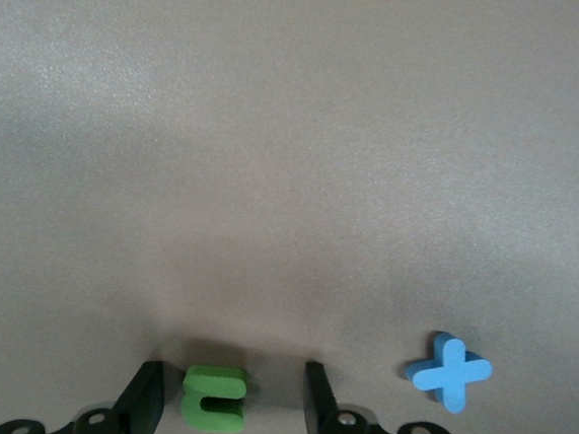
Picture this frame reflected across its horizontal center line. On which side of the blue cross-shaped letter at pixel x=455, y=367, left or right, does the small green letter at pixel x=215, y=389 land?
Left

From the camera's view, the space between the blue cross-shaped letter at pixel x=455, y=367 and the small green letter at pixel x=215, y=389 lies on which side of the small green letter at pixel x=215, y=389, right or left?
Right

